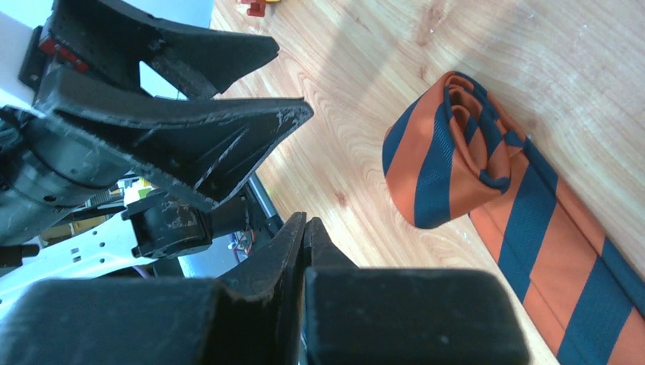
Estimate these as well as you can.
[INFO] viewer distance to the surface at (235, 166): 20 cm
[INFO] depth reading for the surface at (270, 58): 24 cm
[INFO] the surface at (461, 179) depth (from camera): 15 cm
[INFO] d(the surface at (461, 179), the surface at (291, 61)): 25 cm
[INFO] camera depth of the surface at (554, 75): 17 cm
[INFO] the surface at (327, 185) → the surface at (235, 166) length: 15 cm
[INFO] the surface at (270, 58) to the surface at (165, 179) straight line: 13 cm
